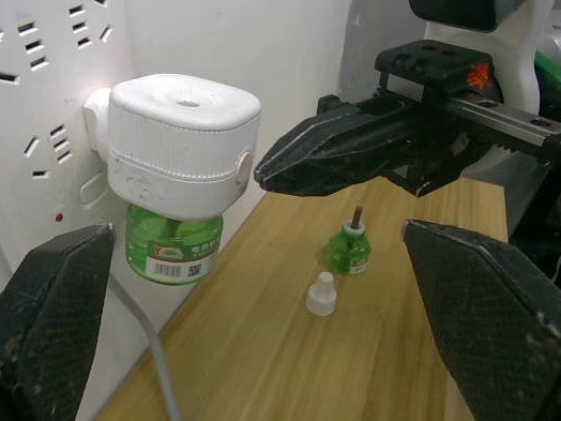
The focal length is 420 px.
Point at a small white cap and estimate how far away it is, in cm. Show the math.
Position in the image: (320, 294)
Opposite edges: (309, 290), (336, 296)
Size in the image = sqrt((336 - 309)**2 + (296 - 290)**2) = 28 px
Physical size ~ 2.4 cm
Depth = focal length * physical size / size in the image = 420 * 2.4 / 28 = 36.0 cm
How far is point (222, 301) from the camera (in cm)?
39.2
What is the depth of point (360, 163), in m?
0.159
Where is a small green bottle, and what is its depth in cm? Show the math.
Position in the image: (349, 250)
Opposite edges: (341, 275), (360, 207)
Size in the image = sqrt((360 - 341)**2 + (275 - 207)**2) = 71 px
Physical size ~ 7.0 cm
Depth = focal length * physical size / size in the image = 420 * 7.0 / 71 = 41.4 cm
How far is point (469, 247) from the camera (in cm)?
7.8
